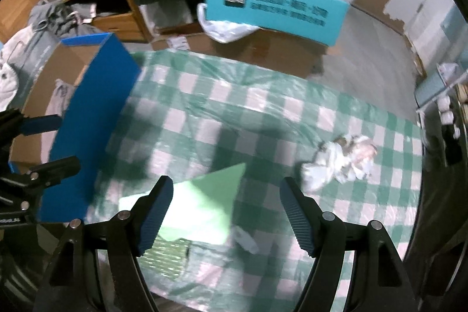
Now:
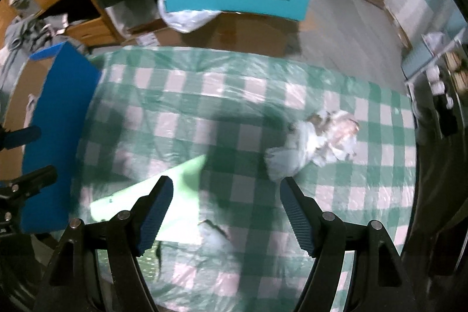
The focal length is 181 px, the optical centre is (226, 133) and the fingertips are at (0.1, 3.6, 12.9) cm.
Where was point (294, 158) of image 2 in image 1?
[324, 174]
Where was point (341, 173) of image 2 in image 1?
[357, 190]
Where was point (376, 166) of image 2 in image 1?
[386, 186]
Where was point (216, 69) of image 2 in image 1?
[260, 85]
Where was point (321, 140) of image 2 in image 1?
[346, 160]
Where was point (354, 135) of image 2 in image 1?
[372, 158]
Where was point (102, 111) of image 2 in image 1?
[142, 109]
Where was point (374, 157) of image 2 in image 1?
[386, 178]
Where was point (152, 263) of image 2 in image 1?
[180, 261]
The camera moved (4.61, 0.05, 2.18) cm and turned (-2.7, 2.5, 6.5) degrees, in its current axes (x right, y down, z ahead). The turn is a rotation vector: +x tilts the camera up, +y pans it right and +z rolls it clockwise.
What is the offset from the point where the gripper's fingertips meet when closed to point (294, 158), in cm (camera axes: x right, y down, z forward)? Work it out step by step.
Same point in image 1: (324, 174)
Lens distortion: too large to triangulate
Depth ≈ 19.7 cm
Right of the camera ≈ 7.8 cm
Down from the camera ≈ 2.9 cm
From the fingertips = (right, down, depth) - fingertips = (7.8, 2.9, 19.7) - (0.1, 3.6, 12.9) = (7.7, -0.7, 6.8) cm
If I closed now, would that point be between the fingertips? no
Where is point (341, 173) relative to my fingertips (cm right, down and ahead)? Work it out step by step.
Same point in image 1: (357, 190)
Lens distortion: too large to triangulate
Depth ≈ 21.9 cm
Right of the camera ≈ 16.6 cm
Down from the camera ≈ 5.7 cm
From the fingertips = (right, down, depth) - fingertips = (16.6, 5.7, 21.9) - (0.1, 3.6, 12.9) = (16.5, 2.1, 9.0) cm
If I closed now, would that point be between the fingertips? no
